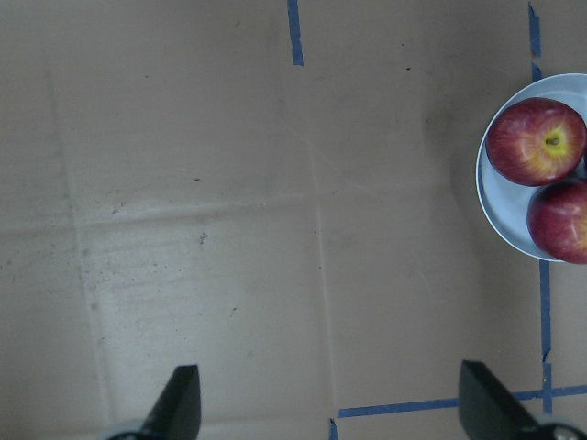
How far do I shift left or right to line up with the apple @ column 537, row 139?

19 cm right

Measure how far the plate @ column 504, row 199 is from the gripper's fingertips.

34 cm

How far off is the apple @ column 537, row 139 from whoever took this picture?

36 cm

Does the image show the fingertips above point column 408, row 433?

yes

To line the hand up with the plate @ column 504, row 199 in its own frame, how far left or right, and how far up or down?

20 cm right, 5 cm up

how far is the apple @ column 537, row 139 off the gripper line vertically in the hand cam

11 cm up

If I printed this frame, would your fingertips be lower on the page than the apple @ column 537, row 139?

yes

